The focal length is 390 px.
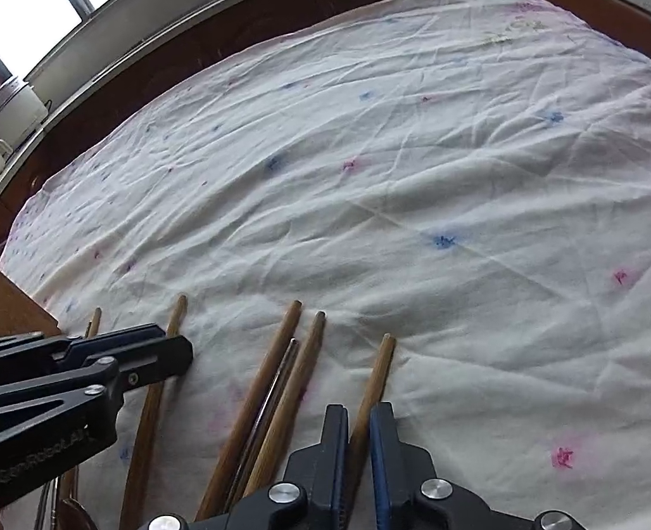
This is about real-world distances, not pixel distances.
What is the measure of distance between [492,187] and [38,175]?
4.715 ft

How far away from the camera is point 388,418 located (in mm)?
102

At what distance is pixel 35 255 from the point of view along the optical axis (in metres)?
0.35

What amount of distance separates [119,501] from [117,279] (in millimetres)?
144

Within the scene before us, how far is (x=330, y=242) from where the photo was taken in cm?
17.1

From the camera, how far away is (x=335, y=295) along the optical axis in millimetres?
153

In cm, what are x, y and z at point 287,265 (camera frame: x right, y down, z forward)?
(-1.7, 0.0, 17.3)

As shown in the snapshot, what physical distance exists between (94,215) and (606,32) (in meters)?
0.54

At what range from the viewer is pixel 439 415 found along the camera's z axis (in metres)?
0.11

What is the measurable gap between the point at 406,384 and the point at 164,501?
10.7cm

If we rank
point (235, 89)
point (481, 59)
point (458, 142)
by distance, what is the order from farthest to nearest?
1. point (235, 89)
2. point (481, 59)
3. point (458, 142)

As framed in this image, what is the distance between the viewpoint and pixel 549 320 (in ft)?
0.36

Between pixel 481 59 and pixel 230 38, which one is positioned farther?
pixel 230 38

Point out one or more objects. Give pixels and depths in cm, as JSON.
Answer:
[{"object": "spoon", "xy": [79, 521], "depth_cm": 12.0}]

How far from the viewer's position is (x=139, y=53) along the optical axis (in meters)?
0.96

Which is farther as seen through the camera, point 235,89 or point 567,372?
point 235,89

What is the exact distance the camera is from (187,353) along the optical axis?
0.525 ft

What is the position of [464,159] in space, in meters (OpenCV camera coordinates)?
(0.064, -0.051, 0.171)
